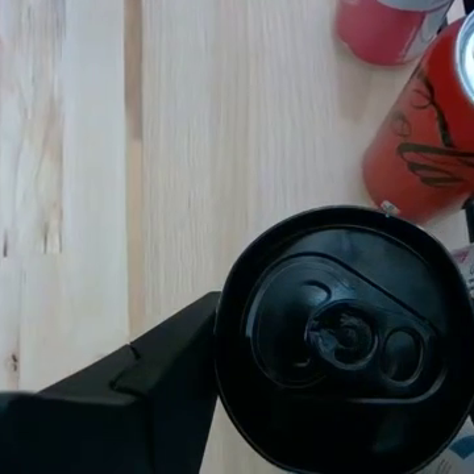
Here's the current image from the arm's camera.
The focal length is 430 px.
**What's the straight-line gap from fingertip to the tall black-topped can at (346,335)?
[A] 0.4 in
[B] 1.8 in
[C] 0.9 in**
[C]

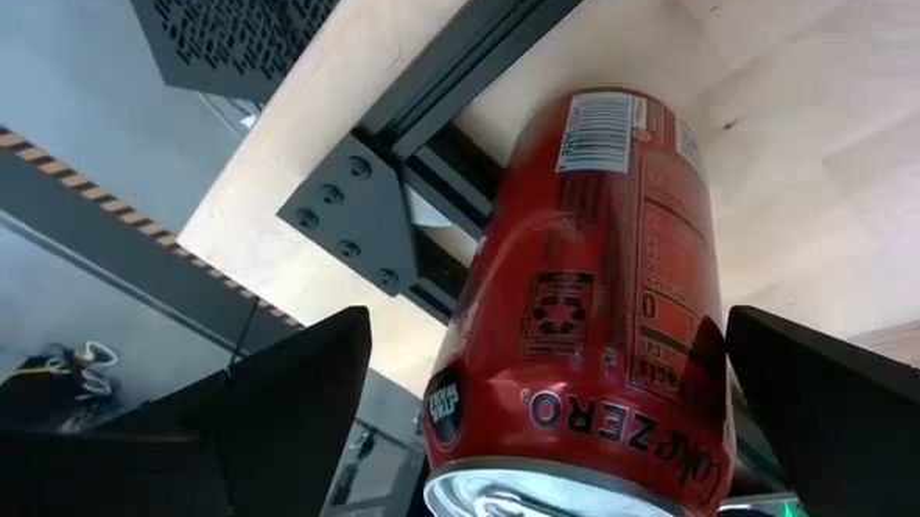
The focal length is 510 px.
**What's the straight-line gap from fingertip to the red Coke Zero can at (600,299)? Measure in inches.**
0.7 in.

